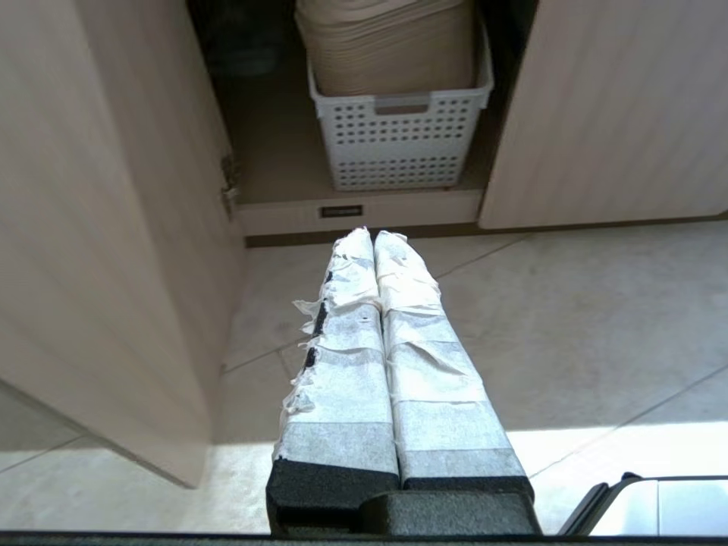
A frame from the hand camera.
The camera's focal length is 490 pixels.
In this image, the depth of the surface at (280, 140) is roughly 91.6 cm.
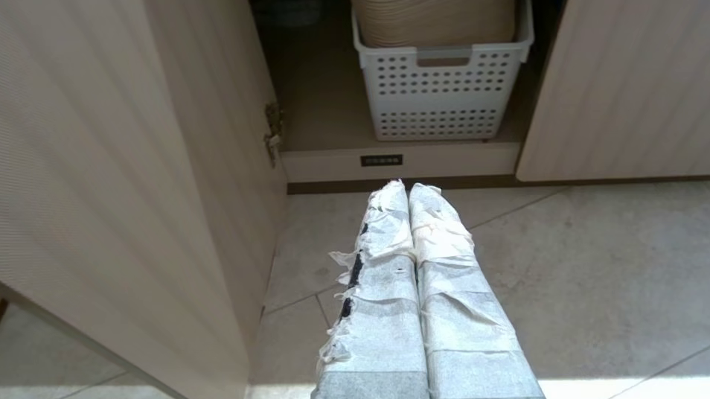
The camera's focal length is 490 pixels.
In this image, the depth of the surface at (708, 141) is roughly 72.7 cm.
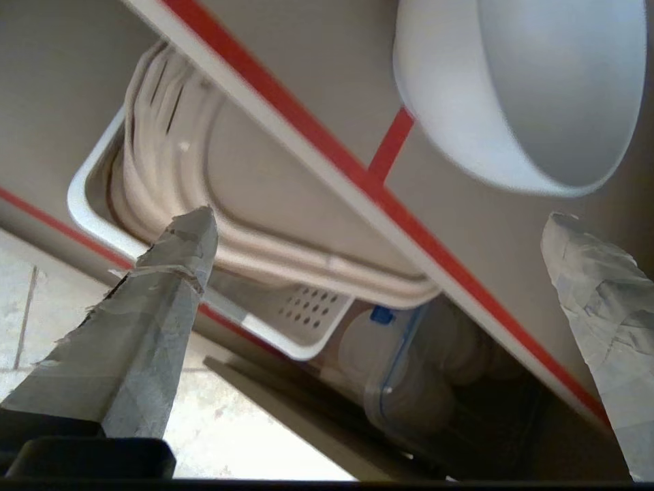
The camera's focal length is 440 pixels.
In this image, the depth of the surface at (406, 108) is roughly 18.1 cm.
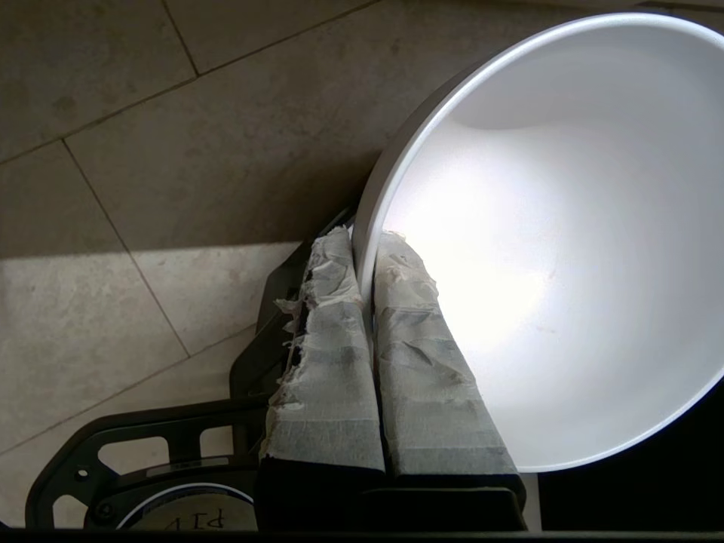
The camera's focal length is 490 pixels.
In this image, the depth of the surface at (107, 369) is roughly 63.8 cm.
